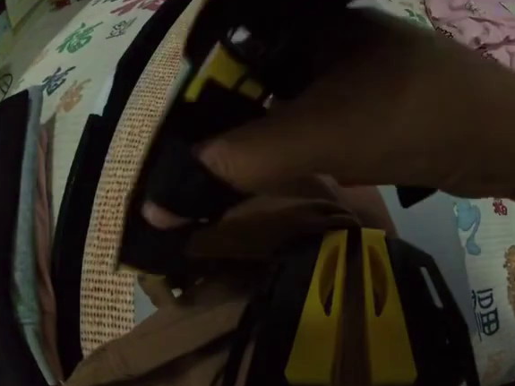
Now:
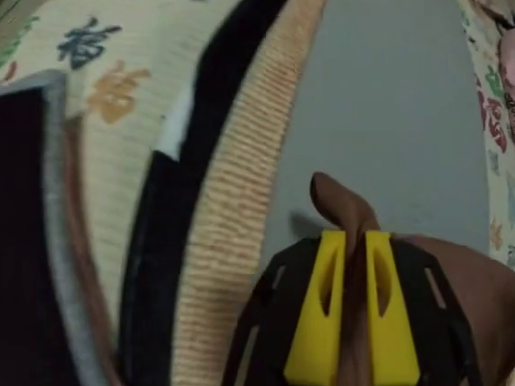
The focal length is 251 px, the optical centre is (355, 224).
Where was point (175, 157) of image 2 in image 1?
[100, 114]
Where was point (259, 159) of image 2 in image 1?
[155, 102]
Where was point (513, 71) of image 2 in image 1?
[437, 7]
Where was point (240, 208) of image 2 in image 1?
[140, 132]
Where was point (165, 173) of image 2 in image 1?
[95, 124]
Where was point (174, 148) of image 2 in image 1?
[100, 109]
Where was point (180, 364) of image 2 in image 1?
[91, 252]
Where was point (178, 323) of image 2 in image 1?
[93, 217]
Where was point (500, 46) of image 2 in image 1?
out of view
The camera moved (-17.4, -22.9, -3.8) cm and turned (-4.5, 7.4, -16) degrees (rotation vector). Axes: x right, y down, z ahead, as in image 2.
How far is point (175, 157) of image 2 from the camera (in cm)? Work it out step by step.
Same point in image 1: (100, 114)
Lens distortion: too large to triangulate
Depth ≈ 22.0 cm
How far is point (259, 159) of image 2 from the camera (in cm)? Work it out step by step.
Same point in image 1: (155, 102)
Lens distortion: too large to triangulate
Depth ≈ 28.1 cm
